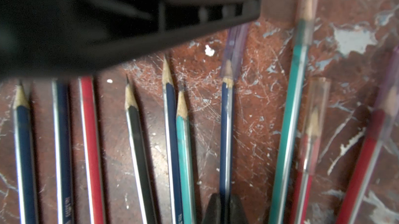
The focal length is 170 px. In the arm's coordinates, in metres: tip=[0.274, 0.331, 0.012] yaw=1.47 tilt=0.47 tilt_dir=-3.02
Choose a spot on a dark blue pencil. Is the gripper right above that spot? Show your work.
Dark blue pencil: at (226, 136)
Spot straight below the gripper: (226, 197)
Gap right in the picture ~ 0.001 m
Gap up in the picture ~ 0.034 m
Picture right, in the arm's axes = (cos(yaw), sin(yaw)) = (cos(1.47), sin(1.47)) = (0.101, 0.995)
Picture up, in the arm's axes = (-sin(yaw), cos(yaw)) = (-0.995, 0.101)
Move = gap right * picture right + gap up * picture up = 0.001 * (0.101, 0.995) + 0.034 * (-0.995, 0.101) = (-0.034, 0.004) m
Target = tip + move = (0.274, 0.331) + (-0.034, 0.004) = (0.240, 0.335) m
Length of the move = sqrt((-0.034)**2 + 0.004**2) = 0.034 m
Lined up (within 0.02 m)? 0.034 >= 0.02, so no
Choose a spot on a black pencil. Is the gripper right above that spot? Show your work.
Black pencil: at (138, 136)
Spot straight below the gripper: (226, 197)
Gap right in the picture ~ -0.052 m
Gap up in the picture ~ 0.033 m
Picture right, in the arm's axes = (cos(yaw), sin(yaw)) = (cos(1.47), sin(1.47)) = (0.101, 0.995)
Picture up, in the arm's axes = (-sin(yaw), cos(yaw)) = (-0.995, 0.101)
Move = gap right * picture right + gap up * picture up = -0.052 * (0.101, 0.995) + 0.033 * (-0.995, 0.101) = (-0.038, -0.048) m
Target = tip + move = (0.274, 0.331) + (-0.038, -0.048) = (0.236, 0.283) m
Length of the move = sqrt((-0.038)**2 + (-0.048)**2) = 0.061 m
Lined up (within 0.02 m)? 0.061 >= 0.02, so no
